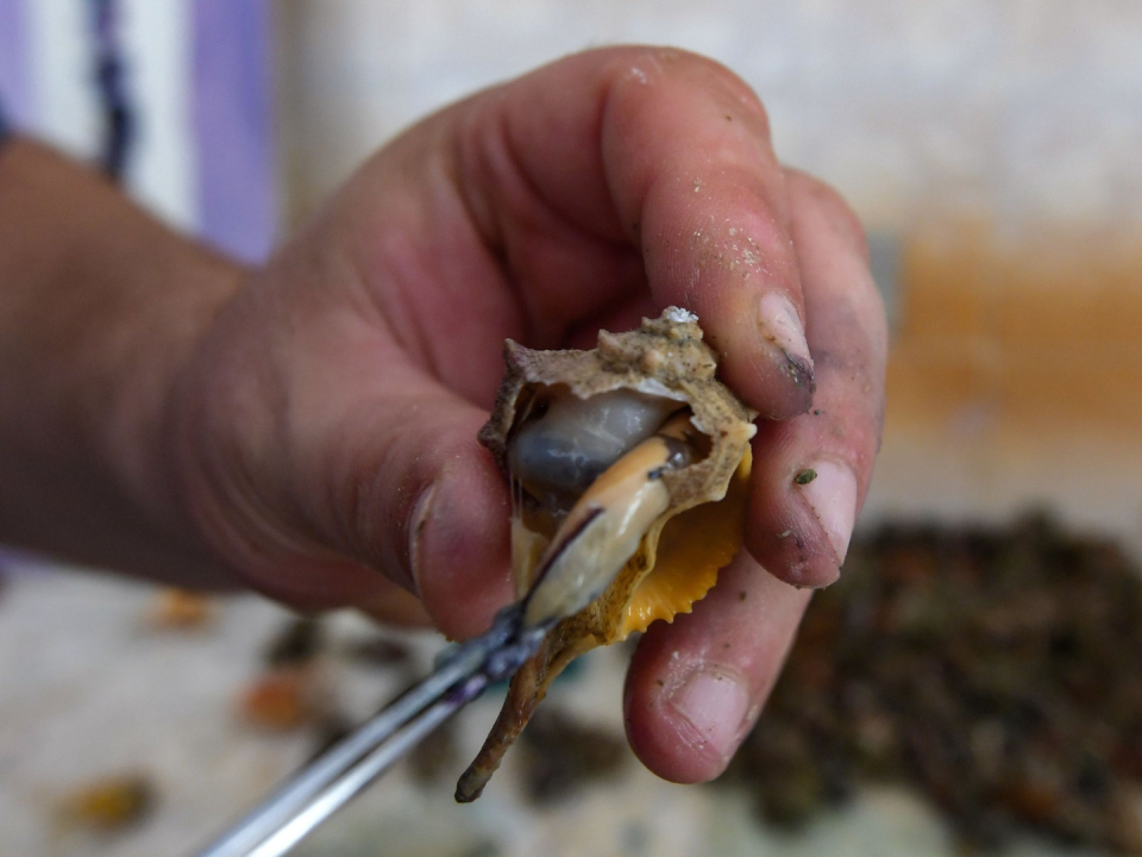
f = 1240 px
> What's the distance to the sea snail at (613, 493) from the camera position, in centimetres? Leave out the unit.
14.5
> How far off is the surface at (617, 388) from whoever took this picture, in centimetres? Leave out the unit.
15.8
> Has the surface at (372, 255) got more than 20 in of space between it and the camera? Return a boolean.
false
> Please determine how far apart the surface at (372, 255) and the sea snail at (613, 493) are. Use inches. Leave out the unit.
3.5
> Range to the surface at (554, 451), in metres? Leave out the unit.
0.153
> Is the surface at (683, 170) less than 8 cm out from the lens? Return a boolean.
false
